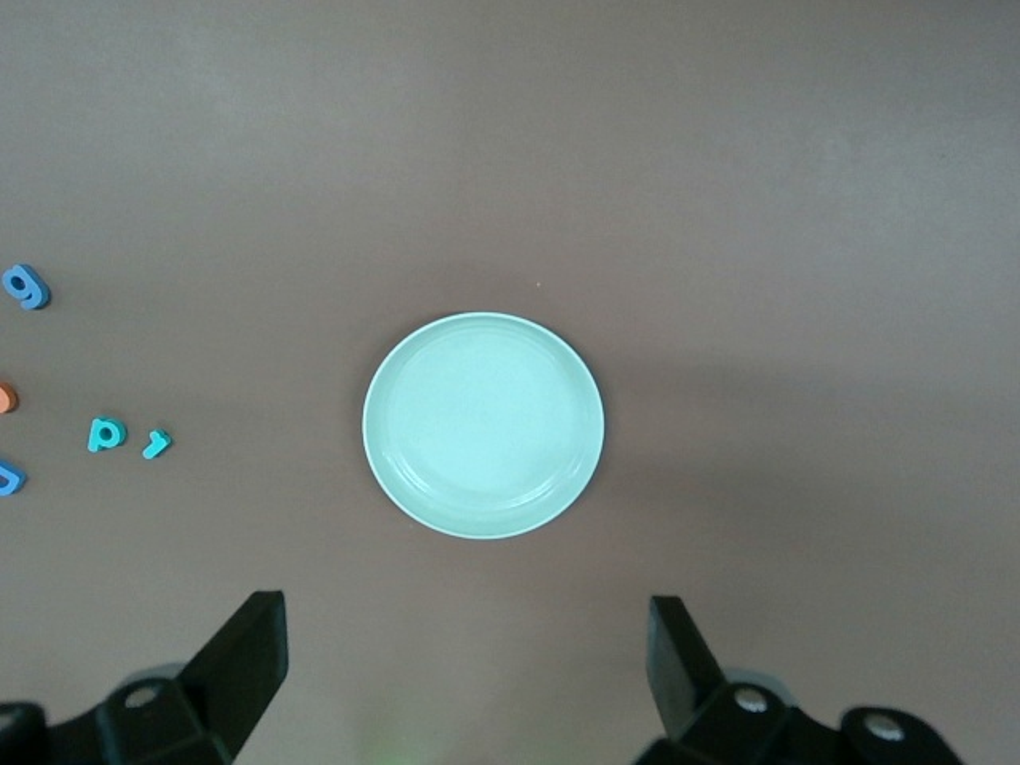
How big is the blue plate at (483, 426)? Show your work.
Physical size ~ 20.2 cm
Opposite edges: (364, 425), (603, 425)
Apparent size = 603 - 364 = 239 px
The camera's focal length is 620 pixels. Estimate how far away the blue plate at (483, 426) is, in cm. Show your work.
Distance = focal length * physical size / apparent size = 620 * 20.2 / 239 = 52.4 cm
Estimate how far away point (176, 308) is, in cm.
50.3
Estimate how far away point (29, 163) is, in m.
0.471
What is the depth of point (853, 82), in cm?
46.5
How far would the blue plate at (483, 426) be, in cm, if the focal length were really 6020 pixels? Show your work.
Distance = focal length * physical size / apparent size = 6020 * 20.2 / 239 = 508.8 cm
